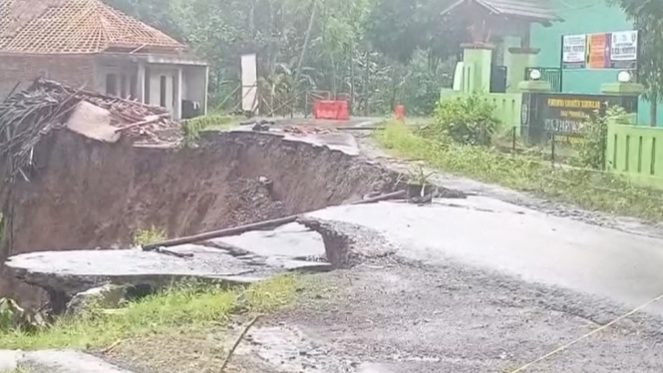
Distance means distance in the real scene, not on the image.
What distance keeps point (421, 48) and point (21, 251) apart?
556 inches

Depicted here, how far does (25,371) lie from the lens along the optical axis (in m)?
6.04

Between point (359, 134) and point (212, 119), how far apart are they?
4682mm

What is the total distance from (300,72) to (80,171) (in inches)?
559

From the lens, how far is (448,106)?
821 inches

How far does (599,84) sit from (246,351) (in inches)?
689

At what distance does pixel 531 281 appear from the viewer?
8617 millimetres

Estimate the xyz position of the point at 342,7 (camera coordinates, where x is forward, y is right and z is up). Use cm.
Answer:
(3622, 41, 661)

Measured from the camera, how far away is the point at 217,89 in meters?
38.3

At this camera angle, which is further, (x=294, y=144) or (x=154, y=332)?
(x=294, y=144)

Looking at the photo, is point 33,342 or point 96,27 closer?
point 33,342

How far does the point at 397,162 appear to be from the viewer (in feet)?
56.5

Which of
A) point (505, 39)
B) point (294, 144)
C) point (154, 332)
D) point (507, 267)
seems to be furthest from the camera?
point (505, 39)

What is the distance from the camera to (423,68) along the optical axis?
38375 mm

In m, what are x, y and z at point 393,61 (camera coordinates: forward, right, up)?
(36.16, 2.28, 4.62)

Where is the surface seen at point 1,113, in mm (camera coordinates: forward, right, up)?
(24516, -8256, 1833)

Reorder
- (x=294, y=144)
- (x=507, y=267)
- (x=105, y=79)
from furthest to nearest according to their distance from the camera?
(x=105, y=79)
(x=294, y=144)
(x=507, y=267)

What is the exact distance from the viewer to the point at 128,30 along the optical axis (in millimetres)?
33344

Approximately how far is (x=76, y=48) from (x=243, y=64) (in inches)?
213

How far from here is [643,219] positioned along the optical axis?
12000 millimetres

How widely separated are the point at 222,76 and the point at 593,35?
21.1 metres

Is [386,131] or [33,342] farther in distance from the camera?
[386,131]

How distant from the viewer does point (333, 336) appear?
22.9 feet
